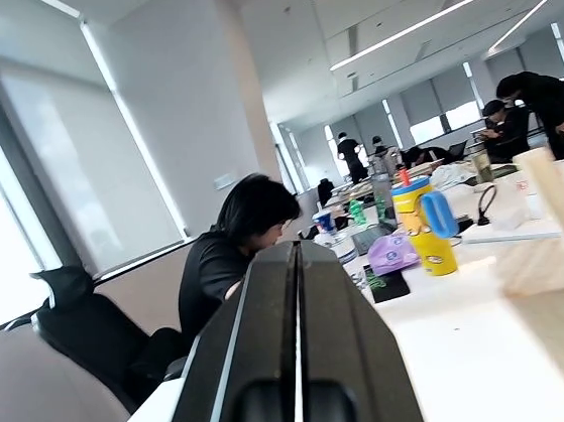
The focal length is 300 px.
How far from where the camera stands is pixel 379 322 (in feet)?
0.201

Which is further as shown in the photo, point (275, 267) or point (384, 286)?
point (384, 286)

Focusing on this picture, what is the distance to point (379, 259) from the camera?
75.4 centimetres

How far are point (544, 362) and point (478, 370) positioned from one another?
0.218 feet

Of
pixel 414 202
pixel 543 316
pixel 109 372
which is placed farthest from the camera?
pixel 109 372

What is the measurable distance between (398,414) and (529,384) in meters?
0.377

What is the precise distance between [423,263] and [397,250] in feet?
0.277

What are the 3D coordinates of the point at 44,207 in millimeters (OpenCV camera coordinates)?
(-1332, -14, 1781)

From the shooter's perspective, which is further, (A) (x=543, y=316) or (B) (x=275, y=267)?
(A) (x=543, y=316)

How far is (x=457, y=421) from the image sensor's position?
29.1 cm

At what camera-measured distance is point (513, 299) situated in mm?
453

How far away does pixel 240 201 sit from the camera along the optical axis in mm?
1005

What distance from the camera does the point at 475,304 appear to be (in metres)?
0.479

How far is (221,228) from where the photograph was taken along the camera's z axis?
1.032m

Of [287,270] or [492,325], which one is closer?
[287,270]

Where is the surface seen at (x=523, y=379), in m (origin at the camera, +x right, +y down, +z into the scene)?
(0.257, 0.180, 0.306)

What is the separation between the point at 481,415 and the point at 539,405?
52 millimetres

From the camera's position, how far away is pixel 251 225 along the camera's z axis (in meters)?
0.984

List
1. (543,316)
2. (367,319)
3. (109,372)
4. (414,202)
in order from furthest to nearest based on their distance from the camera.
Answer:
1. (109,372)
2. (414,202)
3. (543,316)
4. (367,319)

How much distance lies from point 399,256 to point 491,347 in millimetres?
369

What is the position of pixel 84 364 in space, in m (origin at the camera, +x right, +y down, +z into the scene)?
(-0.585, 0.455, 0.903)

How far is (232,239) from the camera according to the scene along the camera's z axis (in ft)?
3.255

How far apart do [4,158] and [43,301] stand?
1.161 meters
